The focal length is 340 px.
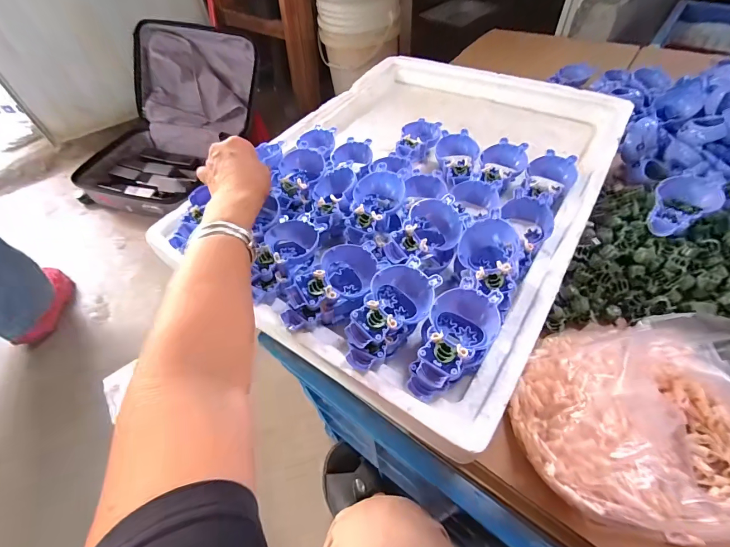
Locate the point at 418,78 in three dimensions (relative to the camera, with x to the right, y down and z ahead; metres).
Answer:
(0.106, -0.385, 0.681)

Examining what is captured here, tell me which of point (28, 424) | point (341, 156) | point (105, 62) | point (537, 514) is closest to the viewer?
point (537, 514)

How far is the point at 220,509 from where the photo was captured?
0.15 m

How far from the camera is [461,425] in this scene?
28.2 centimetres

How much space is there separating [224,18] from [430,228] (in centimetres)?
158.9

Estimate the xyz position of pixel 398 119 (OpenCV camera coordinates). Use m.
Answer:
(0.061, -0.284, 0.633)

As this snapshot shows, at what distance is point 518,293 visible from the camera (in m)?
0.36

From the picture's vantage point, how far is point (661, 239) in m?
0.39

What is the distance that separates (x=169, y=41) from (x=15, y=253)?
0.95m

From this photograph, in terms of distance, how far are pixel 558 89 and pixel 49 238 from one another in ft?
5.15

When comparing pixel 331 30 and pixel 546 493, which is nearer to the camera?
pixel 546 493

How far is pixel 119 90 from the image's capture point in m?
1.34

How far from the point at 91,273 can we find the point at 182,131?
0.67m

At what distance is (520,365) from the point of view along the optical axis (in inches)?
12.12

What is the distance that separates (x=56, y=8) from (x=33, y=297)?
964 mm

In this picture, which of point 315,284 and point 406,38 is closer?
point 315,284

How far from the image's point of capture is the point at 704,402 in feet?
1.02

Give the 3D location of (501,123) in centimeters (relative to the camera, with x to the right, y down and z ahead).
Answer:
(23.6, -25.9, 59.5)

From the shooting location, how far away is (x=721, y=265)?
0.36m

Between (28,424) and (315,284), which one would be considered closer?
(315,284)

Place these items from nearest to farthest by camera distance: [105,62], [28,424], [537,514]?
[537,514] < [28,424] < [105,62]

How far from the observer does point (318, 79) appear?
1.45 metres

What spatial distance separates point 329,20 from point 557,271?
1.32m
